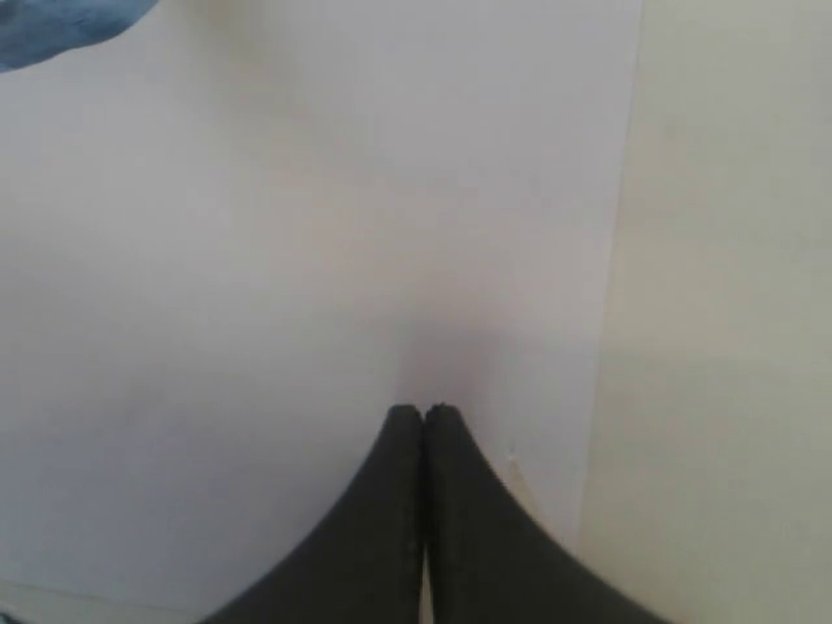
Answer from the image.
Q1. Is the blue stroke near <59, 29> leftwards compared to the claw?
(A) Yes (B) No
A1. A

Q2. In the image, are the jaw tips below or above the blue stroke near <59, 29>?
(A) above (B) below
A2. B

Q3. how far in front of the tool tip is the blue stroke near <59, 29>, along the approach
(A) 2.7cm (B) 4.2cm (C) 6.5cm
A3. C

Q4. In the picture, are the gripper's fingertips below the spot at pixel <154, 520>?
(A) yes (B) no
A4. B

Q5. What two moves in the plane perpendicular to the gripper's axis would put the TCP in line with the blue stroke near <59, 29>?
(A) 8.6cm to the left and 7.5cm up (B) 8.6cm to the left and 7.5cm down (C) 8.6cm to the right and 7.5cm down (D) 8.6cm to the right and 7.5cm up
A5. A

